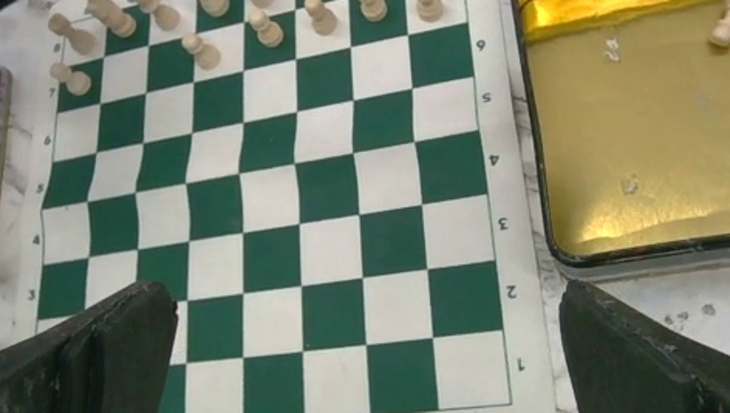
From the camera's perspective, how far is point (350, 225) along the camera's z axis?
387 millimetres

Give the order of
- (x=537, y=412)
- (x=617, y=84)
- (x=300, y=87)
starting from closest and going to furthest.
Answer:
(x=537, y=412) → (x=617, y=84) → (x=300, y=87)

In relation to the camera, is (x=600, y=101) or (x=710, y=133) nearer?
(x=710, y=133)

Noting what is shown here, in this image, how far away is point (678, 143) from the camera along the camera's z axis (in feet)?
1.114

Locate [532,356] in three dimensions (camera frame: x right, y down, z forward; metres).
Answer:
(0.085, 0.076, 0.335)

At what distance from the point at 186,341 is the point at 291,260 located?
79 millimetres

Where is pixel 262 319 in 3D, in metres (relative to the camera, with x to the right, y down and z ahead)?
(-0.059, 0.065, 0.387)

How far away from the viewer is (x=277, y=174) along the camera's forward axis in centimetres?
40.9

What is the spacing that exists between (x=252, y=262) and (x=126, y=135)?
137 millimetres

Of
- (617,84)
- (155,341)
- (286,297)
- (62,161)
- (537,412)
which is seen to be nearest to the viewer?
(155,341)

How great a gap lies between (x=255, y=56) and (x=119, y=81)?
105 millimetres

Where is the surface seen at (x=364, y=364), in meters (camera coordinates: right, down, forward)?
(0.000, 0.085, 0.361)

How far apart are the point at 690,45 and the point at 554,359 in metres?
0.182

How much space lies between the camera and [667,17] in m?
0.360

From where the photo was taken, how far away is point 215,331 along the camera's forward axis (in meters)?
0.394

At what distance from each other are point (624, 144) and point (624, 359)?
265mm

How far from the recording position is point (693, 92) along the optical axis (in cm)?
34.5

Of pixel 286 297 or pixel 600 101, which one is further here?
pixel 286 297

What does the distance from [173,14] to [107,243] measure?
0.535 ft

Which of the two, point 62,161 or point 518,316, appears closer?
point 518,316

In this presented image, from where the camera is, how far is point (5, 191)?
47.8 centimetres

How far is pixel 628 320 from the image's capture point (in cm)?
11.2

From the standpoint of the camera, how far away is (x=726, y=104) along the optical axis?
33.8cm
